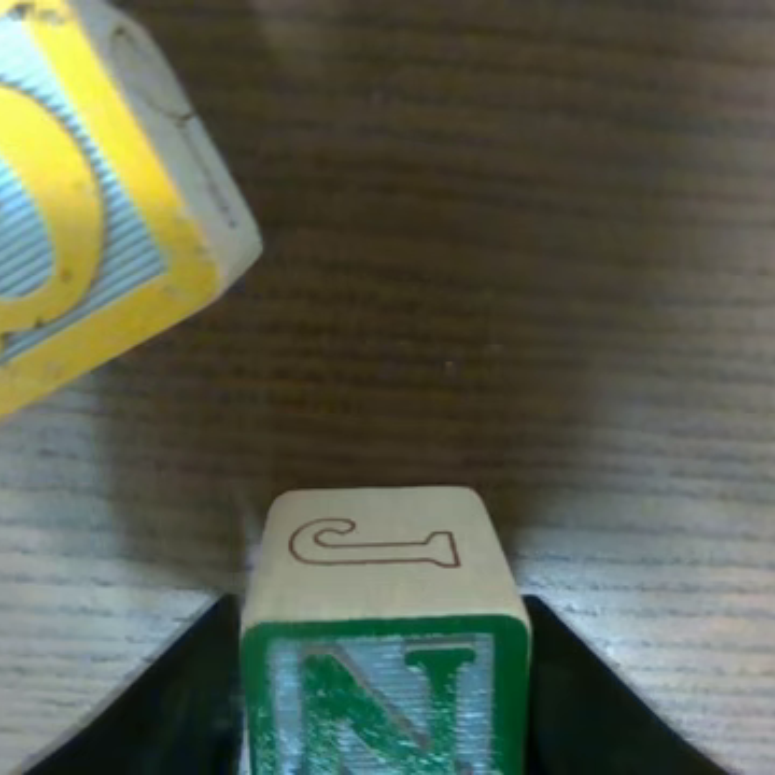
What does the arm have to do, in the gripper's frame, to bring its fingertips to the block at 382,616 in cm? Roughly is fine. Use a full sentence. The gripper-frame move from the fingertips to the block at 382,616 is 0 cm right, 2 cm up and 2 cm back.
